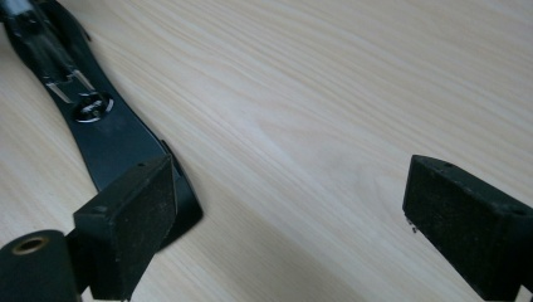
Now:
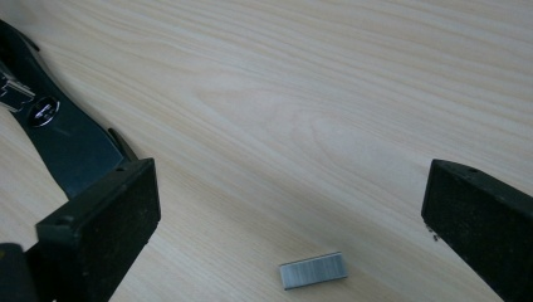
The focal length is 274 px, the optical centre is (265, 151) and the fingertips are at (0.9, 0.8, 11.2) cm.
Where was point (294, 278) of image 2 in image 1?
out of view
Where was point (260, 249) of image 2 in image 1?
out of view
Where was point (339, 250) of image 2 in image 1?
out of view
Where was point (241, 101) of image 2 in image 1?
[305, 141]
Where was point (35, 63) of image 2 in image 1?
[90, 54]
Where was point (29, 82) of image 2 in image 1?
[86, 73]
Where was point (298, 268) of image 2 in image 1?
out of view
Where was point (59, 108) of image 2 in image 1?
[112, 108]
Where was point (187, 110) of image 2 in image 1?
[248, 138]
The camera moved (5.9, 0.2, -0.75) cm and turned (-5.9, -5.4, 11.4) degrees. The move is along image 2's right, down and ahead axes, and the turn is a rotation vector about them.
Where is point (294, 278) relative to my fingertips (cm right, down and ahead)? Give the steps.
Same point in image 1: out of view, so can't triangulate
Depth by eye ≈ 14.2 cm
Right of the camera = (x − centre x) × depth / focal length = (294 − 265) × 14.2 / 274 = 1.5 cm
Down from the camera = (y − centre y) × depth / focal length = (278 − 151) × 14.2 / 274 = 6.6 cm
Offset = (right, down, depth) − fingertips = (1.5, 6.6, 14.2) − (0.9, 0.8, 11.2) = (0.6, 5.8, 3.0) cm
Between the fingers? no
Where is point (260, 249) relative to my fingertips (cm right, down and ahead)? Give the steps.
Same point in image 1: out of view, so can't triangulate
Depth by eye ≈ 15.9 cm
Right of the camera = (x − centre x) × depth / focal length = (260 − 265) × 15.9 / 274 = -0.3 cm
Down from the camera = (y − centre y) × depth / focal length = (249 − 151) × 15.9 / 274 = 5.7 cm
Offset = (right, down, depth) − fingertips = (-0.3, 5.7, 15.9) − (0.9, 0.8, 11.2) = (-1.2, 4.9, 4.7) cm
Between the fingers? no
